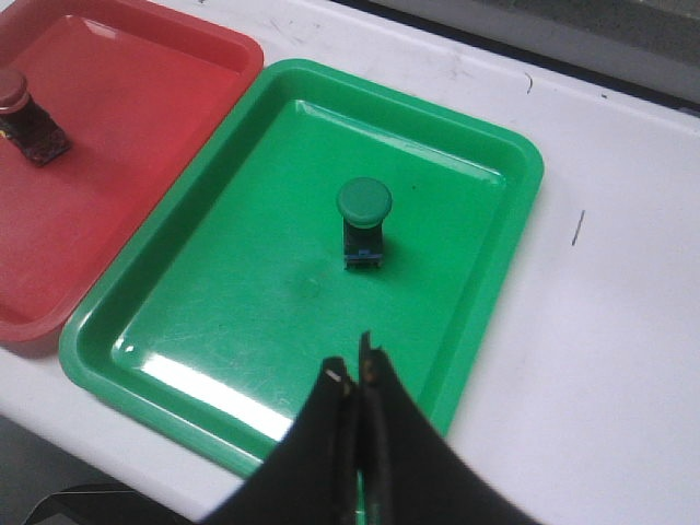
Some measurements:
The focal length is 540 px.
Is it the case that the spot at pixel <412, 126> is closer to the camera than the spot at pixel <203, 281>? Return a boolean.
False
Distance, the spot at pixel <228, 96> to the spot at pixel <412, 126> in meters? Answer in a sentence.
Measured in 3D, the distance from the spot at pixel <228, 96> to the spot at pixel <412, 126> is 0.164 m.
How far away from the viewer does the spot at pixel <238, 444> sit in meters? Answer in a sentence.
In camera coordinates, the spot at pixel <238, 444> has a depth of 0.341 m.
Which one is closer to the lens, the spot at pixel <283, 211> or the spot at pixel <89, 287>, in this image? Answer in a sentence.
Of the two, the spot at pixel <283, 211> and the spot at pixel <89, 287>, the one nearest the camera is the spot at pixel <89, 287>.
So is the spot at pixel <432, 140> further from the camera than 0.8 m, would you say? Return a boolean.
False
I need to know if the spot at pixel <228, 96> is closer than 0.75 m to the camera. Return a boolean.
True
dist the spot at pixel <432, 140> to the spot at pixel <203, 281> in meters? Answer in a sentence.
Between the spot at pixel <432, 140> and the spot at pixel <203, 281>, the distance is 0.231 m.
